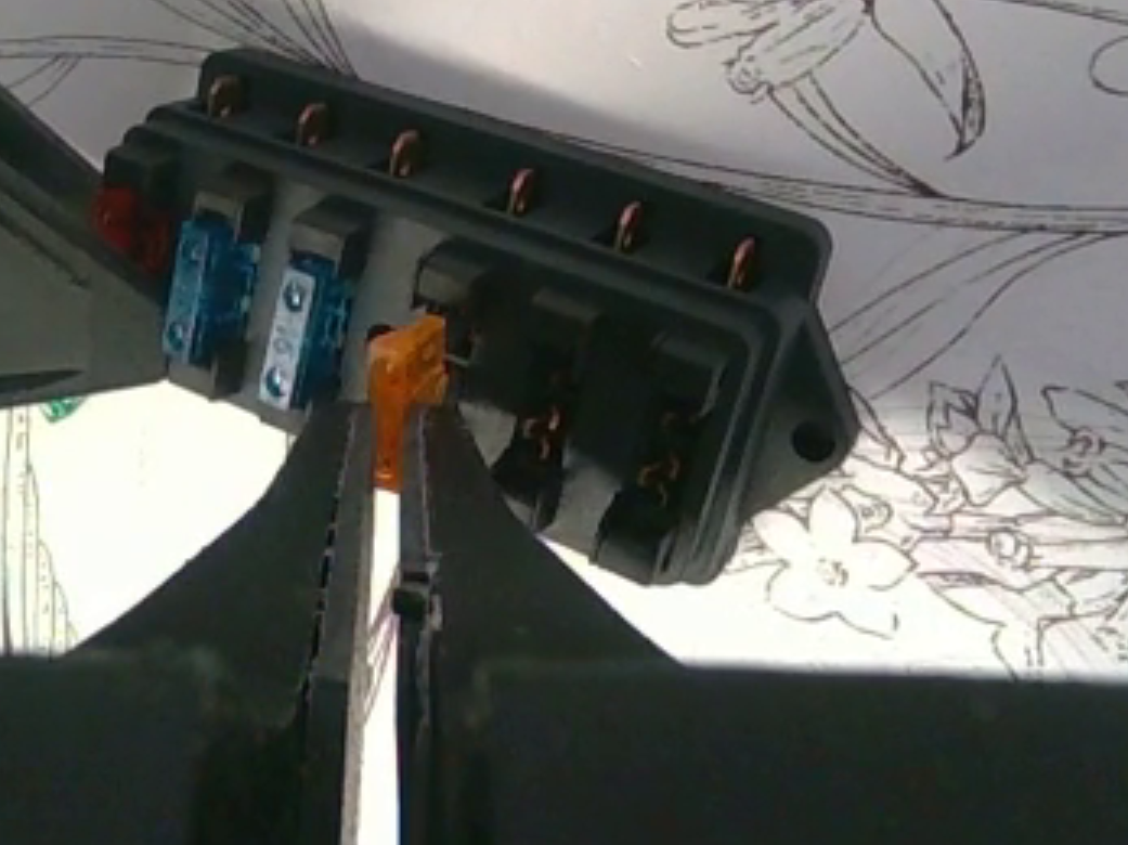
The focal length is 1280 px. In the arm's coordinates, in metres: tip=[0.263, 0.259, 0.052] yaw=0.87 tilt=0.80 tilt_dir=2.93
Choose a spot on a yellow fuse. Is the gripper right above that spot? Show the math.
Yellow fuse: at (407, 362)
Going straight down, the gripper lands at: (498, 347)
Error right in the picture ~ 0.007 m (as if seen from straight overhead; perspective puts the point's pixel left of the landing spot)
Error up in the picture ~ 0.009 m
Picture right, in the arm's axes = (cos(yaw), sin(yaw)) = (cos(0.87), sin(0.87)) = (0.645, 0.764)
Picture up, in the arm's axes = (-sin(yaw), cos(yaw)) = (-0.764, 0.645)
Move = error right * picture right + error up * picture up = 0.007 * (0.645, 0.764) + 0.009 * (-0.764, 0.645) = (-0.002, 0.011) m
Goal = tip + move = (0.263, 0.259) + (-0.002, 0.011) = (0.261, 0.270) m
Distance to move = sqrt((-0.002)**2 + 0.011**2) = 0.011 m
Lined up (within 0.02 m)? 0.011 < 0.02, so yes
